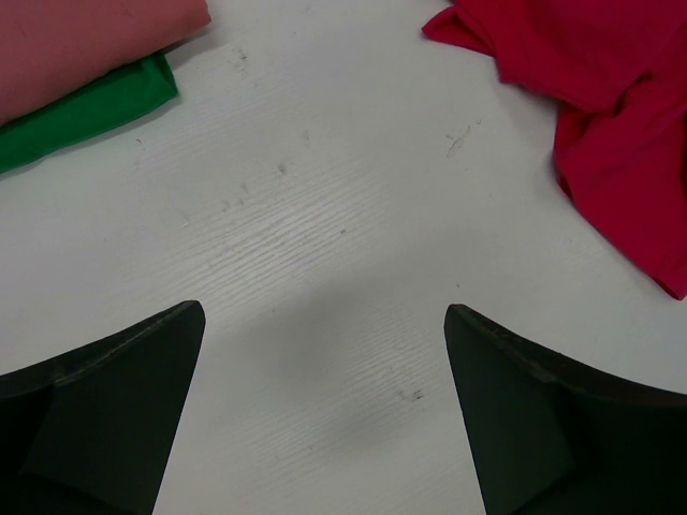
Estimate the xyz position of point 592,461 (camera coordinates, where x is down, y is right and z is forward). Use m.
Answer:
(0.031, 0.040, 0.065)

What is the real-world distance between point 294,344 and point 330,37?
0.23 meters

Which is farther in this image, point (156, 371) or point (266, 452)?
point (266, 452)

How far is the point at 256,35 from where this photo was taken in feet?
0.99

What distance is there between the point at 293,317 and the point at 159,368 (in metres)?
0.18

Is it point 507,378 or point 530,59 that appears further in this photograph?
point 530,59

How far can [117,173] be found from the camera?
0.29m

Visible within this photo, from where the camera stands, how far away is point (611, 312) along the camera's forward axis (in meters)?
0.32

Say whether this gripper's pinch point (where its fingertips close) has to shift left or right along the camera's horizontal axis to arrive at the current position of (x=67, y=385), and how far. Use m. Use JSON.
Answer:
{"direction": "left", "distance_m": 0.045}

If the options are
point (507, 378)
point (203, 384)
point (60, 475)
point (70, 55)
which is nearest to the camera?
point (60, 475)

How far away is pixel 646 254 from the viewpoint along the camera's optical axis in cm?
31.3

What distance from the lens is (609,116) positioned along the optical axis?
0.29 m

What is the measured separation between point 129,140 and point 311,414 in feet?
0.77

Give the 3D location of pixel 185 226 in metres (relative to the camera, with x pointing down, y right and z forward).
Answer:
(-0.026, -0.109, 0.296)

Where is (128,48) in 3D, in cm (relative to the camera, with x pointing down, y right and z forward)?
(-13.3, -13.1, 25.7)

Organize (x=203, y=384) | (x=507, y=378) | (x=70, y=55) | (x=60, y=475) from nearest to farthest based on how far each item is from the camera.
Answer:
(x=60, y=475)
(x=507, y=378)
(x=70, y=55)
(x=203, y=384)

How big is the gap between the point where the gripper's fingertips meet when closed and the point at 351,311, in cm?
15.4

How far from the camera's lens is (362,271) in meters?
0.30

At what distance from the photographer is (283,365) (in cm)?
29.8

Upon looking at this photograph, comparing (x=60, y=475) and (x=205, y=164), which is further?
(x=205, y=164)

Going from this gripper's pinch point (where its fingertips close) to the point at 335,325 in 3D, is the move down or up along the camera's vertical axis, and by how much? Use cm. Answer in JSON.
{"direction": "down", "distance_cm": 2.7}

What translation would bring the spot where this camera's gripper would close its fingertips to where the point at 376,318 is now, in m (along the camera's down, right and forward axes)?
(0.022, 0.032, 0.154)

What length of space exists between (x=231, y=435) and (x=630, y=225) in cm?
33.1

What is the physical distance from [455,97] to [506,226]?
0.340 feet

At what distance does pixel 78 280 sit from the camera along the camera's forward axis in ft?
0.95

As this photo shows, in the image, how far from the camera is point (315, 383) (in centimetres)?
29.9

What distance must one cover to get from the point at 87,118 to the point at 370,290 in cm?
22.3
